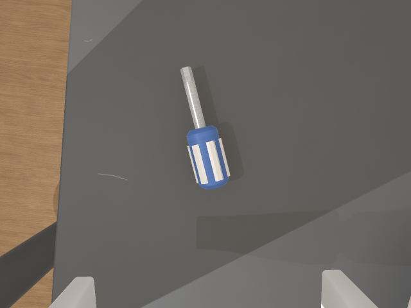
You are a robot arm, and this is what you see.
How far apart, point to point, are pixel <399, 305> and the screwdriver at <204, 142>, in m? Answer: 0.198 m
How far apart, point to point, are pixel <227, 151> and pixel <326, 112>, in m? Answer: 0.077 m
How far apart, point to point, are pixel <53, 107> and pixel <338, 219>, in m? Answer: 0.858 m
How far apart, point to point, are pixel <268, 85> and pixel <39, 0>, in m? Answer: 0.898 m
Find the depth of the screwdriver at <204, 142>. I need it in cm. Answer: 18.2 cm
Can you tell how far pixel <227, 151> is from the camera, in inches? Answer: 8.1 in
